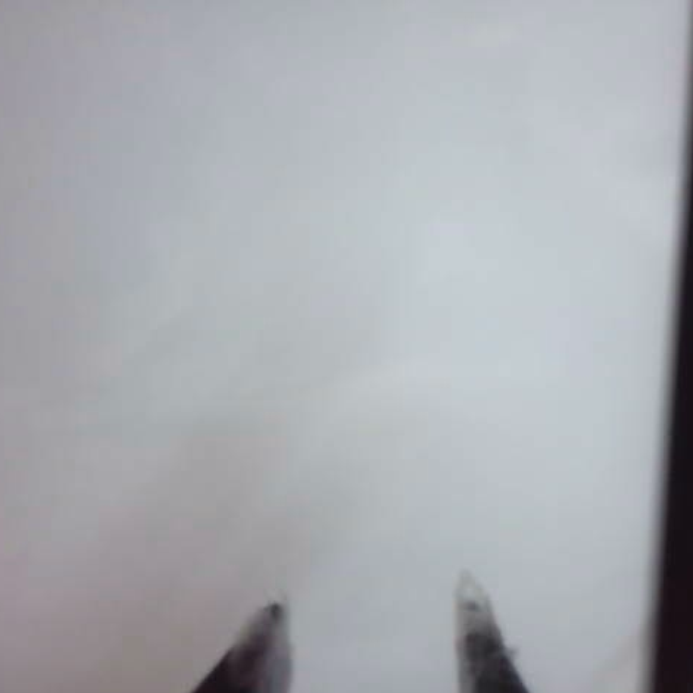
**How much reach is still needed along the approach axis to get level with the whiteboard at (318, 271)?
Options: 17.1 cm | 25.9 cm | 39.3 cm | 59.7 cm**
25.9 cm

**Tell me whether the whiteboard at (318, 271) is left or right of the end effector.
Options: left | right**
left

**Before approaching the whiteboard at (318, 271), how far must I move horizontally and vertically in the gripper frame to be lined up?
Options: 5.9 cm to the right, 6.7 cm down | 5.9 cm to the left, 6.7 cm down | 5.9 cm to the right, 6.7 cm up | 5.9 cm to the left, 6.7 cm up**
5.9 cm to the left, 6.7 cm down

